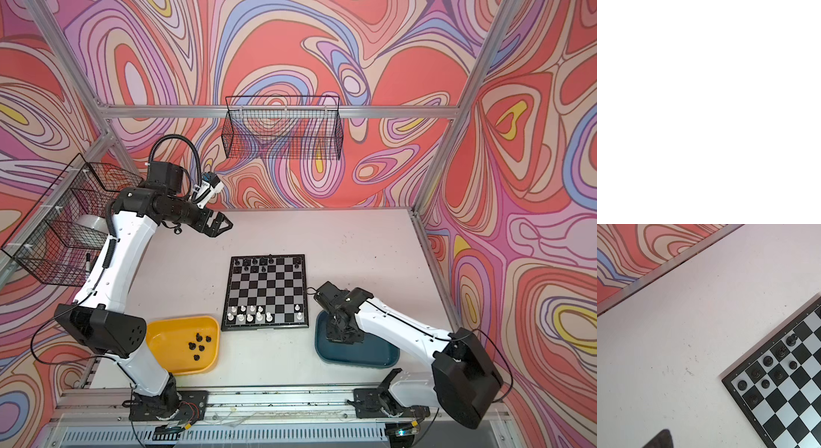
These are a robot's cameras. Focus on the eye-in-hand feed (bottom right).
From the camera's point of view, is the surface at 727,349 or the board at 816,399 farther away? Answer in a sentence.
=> My answer is the surface at 727,349.
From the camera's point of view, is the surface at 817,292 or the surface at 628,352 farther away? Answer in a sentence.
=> My answer is the surface at 628,352.
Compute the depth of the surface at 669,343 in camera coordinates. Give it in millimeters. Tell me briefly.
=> 444 millimeters or so.
